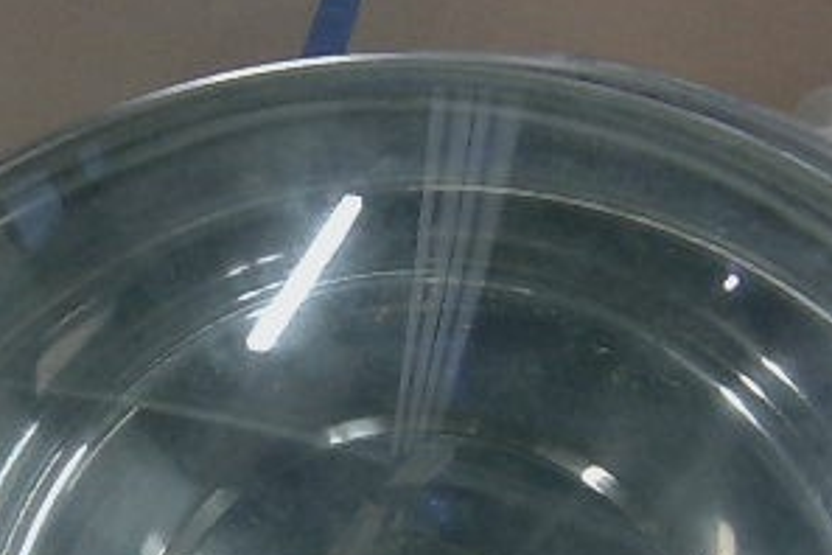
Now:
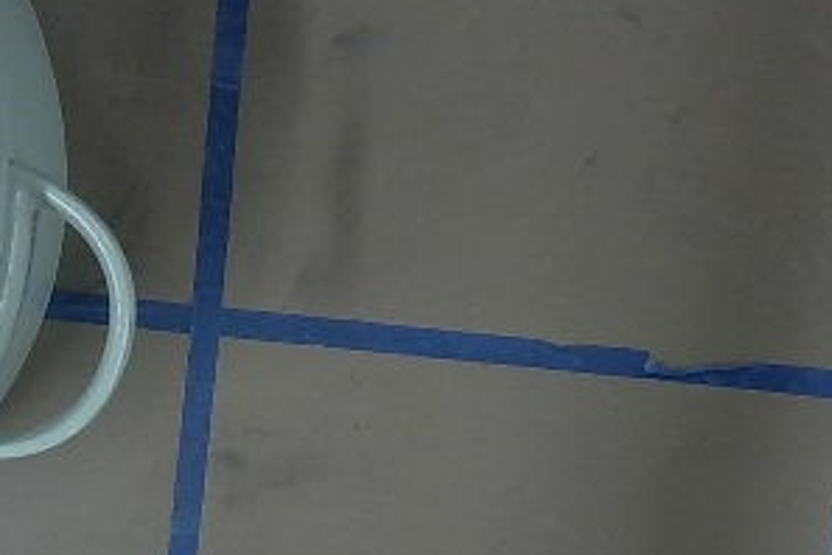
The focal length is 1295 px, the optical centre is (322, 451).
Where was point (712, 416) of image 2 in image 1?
out of view
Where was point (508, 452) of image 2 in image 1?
out of view
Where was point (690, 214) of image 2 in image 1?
out of view
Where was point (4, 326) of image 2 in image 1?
out of view
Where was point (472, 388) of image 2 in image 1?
out of view
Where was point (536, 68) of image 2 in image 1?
out of view
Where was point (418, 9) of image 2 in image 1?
out of view
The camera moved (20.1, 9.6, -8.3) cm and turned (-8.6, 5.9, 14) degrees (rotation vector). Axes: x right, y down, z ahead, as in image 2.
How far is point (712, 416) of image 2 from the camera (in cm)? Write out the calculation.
In image 1: out of view, so can't triangulate
Estimated depth ≈ 45.5 cm
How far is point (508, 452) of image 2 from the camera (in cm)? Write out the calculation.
In image 1: out of view, so can't triangulate
Estimated depth ≈ 45.2 cm
